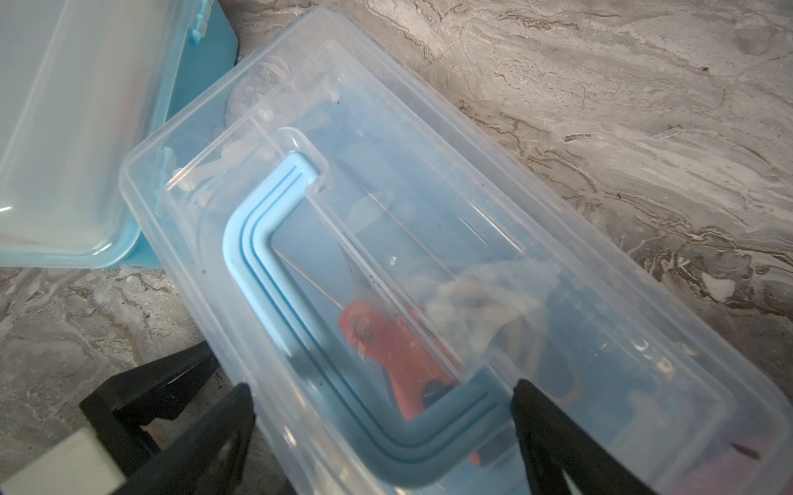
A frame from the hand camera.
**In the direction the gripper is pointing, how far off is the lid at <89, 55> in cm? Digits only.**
14.1

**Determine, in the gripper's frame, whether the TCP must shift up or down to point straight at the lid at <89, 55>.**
up

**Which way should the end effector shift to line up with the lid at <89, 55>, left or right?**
left

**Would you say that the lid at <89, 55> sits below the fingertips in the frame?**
no

